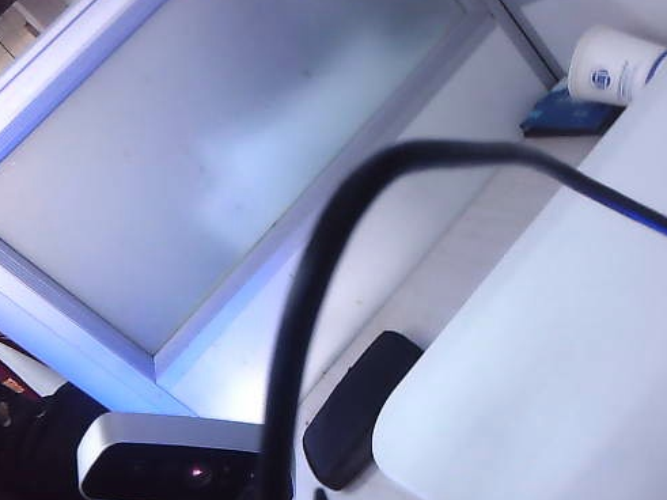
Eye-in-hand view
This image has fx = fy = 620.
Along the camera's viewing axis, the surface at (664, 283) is thirty-seven centimetres out.
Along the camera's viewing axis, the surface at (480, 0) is seventy-two centimetres out.
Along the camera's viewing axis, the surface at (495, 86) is seventy-four centimetres out.
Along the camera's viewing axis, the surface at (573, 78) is sixty-two centimetres out.
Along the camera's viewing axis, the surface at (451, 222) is seventy-four centimetres out.
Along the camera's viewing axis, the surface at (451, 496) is thirty-eight centimetres out.
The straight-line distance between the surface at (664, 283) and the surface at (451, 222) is thirty-eight centimetres.
